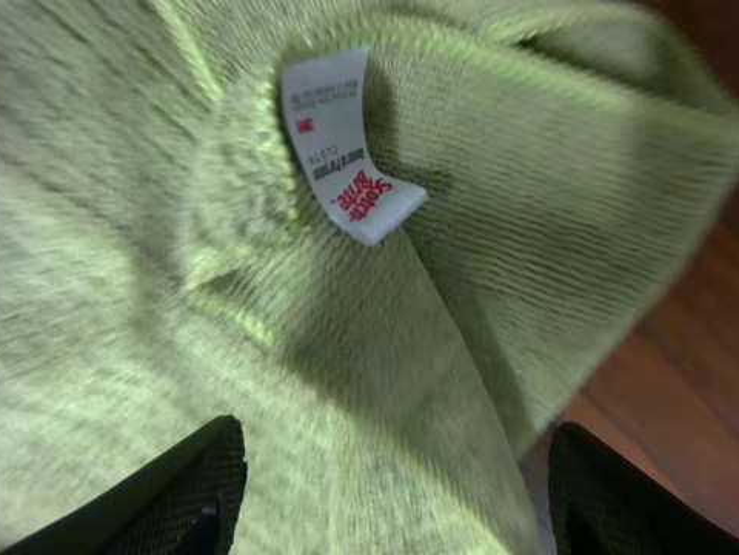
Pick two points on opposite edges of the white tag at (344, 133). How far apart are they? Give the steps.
Physical span ≈ 4.2 cm
Edges: (314, 59), (386, 234)
Apparent span = √((386 - 314)² + (234 - 59)²) = 189 px
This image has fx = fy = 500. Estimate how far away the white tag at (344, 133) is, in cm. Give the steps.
Distance from the camera = focal length × physical span / apparent span = 500 × 4.2 / 189 = 11.1 cm
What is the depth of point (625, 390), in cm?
15.3
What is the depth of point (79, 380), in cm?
13.3
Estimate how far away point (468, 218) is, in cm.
13.1
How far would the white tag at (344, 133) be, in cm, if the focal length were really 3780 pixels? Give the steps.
Distance from the camera = focal length × physical span / apparent span = 3780 × 4.2 / 189 = 84.0 cm
